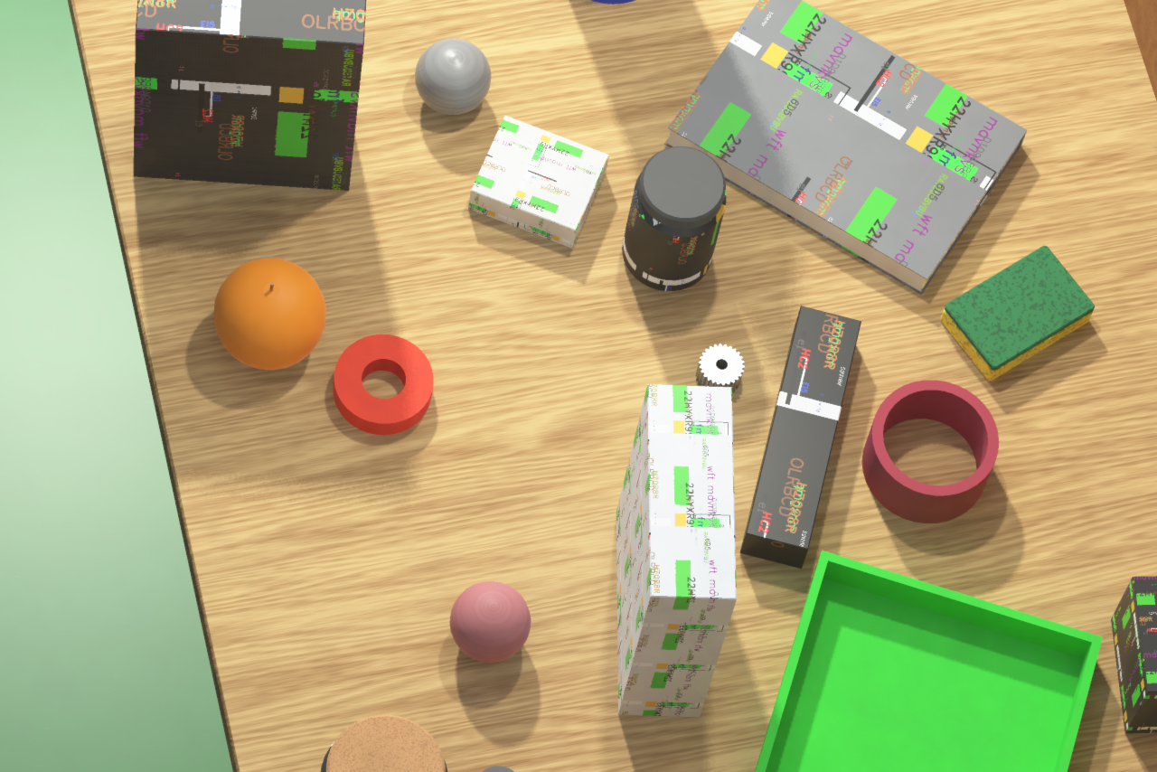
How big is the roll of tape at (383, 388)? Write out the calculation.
Actual size ≈ 7.5 cm
Endpoints: (383, 334), (383, 434)
Size in the image = 434 - 334 = 100 px
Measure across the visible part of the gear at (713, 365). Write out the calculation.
Actual size ≈ 3.3 cm
Endpoints: (698, 362), (742, 371)
Size in the image = √((742 - 698)² + (371 - 362)²) = 45 px
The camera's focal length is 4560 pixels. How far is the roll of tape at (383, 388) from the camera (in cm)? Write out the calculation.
Depth = focal length · actual size / size in the image = 4560 · 7.5 / 100 = 342.0 cm
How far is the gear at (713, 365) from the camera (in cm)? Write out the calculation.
Depth = focal length · actual size / size in the image = 4560 · 3.3 / 45 = 334.4 cm
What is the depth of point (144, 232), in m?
3.326
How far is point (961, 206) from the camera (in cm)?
337.2
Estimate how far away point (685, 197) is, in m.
3.255
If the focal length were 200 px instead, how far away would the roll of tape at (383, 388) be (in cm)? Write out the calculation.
Depth = focal length · actual size / size in the image = 200 · 7.5 / 100 = 15.0 cm
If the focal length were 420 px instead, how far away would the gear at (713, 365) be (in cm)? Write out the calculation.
Depth = focal length · actual size / size in the image = 420 · 3.3 / 45 = 30.8 cm
